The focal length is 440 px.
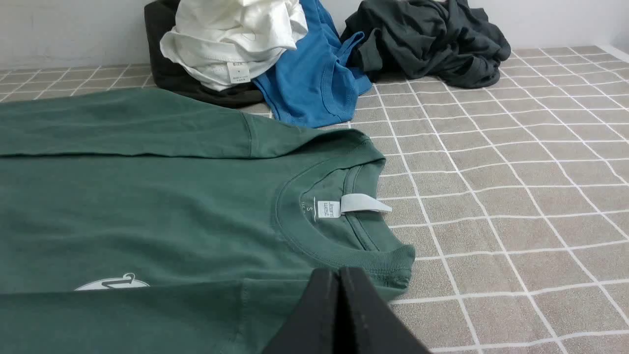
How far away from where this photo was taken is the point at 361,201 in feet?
1.337

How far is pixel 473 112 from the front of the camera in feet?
1.842

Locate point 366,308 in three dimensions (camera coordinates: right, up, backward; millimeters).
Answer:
(9, -25, -92)

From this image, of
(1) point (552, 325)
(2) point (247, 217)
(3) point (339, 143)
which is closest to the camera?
(1) point (552, 325)

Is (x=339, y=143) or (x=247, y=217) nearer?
(x=247, y=217)

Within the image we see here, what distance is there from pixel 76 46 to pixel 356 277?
0.756m

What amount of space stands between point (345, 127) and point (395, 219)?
0.616ft

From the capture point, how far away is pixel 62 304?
0.310 metres

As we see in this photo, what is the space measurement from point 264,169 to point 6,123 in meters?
0.312

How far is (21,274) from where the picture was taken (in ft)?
1.104

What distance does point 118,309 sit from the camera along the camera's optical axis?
306 millimetres

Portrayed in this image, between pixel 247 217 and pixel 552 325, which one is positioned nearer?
pixel 552 325

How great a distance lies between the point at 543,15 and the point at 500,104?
268 mm

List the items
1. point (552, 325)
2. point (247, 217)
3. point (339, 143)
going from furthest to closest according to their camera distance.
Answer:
1. point (339, 143)
2. point (247, 217)
3. point (552, 325)

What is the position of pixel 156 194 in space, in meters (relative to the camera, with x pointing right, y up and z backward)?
(-0.151, -0.009, -0.403)

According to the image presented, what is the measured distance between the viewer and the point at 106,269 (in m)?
0.338

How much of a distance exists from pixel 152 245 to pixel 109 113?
24.0 cm

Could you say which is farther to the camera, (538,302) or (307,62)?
(307,62)

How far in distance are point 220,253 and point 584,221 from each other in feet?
0.987

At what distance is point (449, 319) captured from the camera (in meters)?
0.296

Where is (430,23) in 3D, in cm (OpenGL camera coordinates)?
(14.6, 22.1, -61.4)

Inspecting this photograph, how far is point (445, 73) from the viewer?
0.651 metres

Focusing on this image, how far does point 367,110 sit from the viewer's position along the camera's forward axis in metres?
0.577
